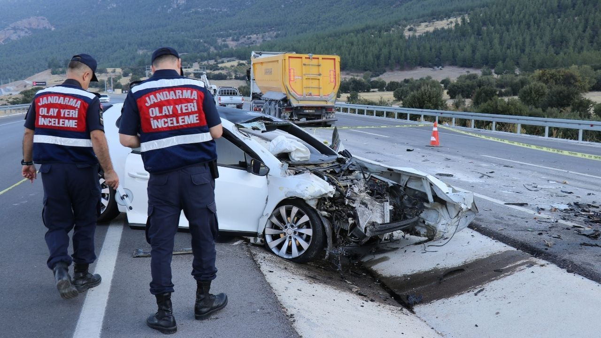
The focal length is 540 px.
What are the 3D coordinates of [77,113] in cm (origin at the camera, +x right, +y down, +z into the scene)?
(-180, -45, 433)

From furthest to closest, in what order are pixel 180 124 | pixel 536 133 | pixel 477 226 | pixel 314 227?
pixel 536 133 → pixel 477 226 → pixel 314 227 → pixel 180 124

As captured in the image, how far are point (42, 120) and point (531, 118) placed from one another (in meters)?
19.6

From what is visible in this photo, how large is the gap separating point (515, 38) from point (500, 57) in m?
5.77

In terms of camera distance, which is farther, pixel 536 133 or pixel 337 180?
pixel 536 133

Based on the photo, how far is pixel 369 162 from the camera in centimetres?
668

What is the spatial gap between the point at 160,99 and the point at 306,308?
6.72 ft

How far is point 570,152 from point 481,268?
10.9 meters

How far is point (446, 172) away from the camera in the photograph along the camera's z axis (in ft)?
35.9

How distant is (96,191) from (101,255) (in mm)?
1460

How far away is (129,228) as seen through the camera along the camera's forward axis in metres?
6.80

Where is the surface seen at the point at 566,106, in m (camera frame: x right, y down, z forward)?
(15.30, -3.58, 30.97)

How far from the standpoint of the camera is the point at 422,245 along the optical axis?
6.71m

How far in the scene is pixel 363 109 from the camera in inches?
1420

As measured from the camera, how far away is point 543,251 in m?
5.91

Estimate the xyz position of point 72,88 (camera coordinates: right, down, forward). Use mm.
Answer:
(-1856, -651, 4367)

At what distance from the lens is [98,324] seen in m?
4.01

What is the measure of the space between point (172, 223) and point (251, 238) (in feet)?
7.62

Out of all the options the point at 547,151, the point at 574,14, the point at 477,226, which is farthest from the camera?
the point at 574,14

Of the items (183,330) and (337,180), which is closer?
(183,330)

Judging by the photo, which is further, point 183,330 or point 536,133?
point 536,133

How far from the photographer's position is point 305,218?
18.7 feet

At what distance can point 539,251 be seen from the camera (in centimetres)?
593
